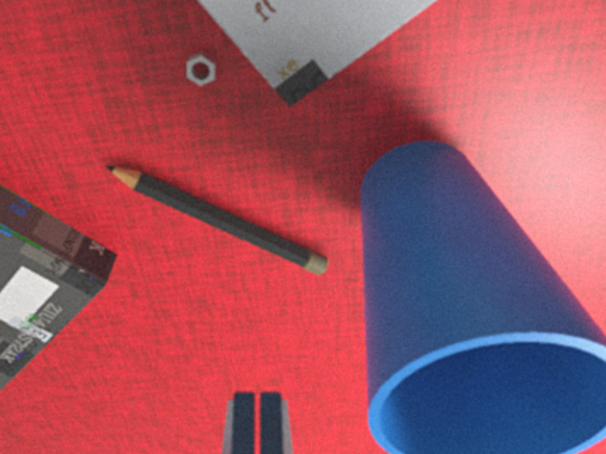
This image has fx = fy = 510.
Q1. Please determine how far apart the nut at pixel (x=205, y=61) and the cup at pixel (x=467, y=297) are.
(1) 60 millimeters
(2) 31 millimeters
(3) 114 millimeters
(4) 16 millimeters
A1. (3)

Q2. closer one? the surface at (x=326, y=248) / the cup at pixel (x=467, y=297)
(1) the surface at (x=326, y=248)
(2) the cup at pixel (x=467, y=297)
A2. (2)

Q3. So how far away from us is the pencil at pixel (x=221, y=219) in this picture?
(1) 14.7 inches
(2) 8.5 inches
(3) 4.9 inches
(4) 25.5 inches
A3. (2)

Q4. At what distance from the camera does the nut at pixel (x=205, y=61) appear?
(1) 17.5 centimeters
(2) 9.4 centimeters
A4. (1)

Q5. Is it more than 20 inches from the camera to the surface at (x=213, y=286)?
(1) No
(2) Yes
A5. (1)

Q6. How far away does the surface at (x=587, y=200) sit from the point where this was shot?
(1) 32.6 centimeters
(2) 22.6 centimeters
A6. (2)

